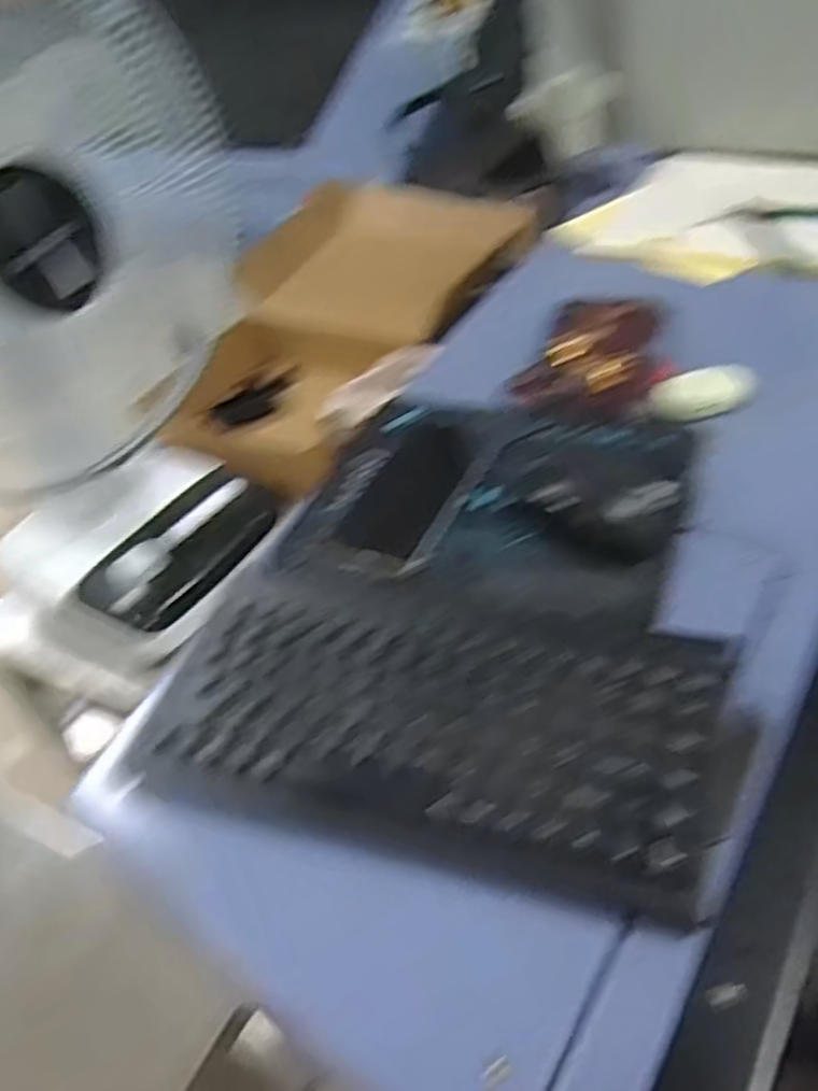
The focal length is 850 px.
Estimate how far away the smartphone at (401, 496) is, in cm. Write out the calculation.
Opposite edges: (454, 422), (358, 573)
True span parallel to the image plane ≈ 12.6 cm
Span in the image = √((454 - 358)² + (573 - 422)²) = 179 px
Depth = focal length · true span / span in the image = 850 · 12.6 / 179 = 59.8 cm
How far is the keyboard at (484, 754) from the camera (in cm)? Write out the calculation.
Opposite edges: (185, 659), (736, 802)
True span parallel to the image plane ≈ 29.2 cm
Span in the image = √((736 - 185)² + (802 - 659)²) = 569 px
Depth = focal length · true span / span in the image = 850 · 29.2 / 569 = 43.6 cm
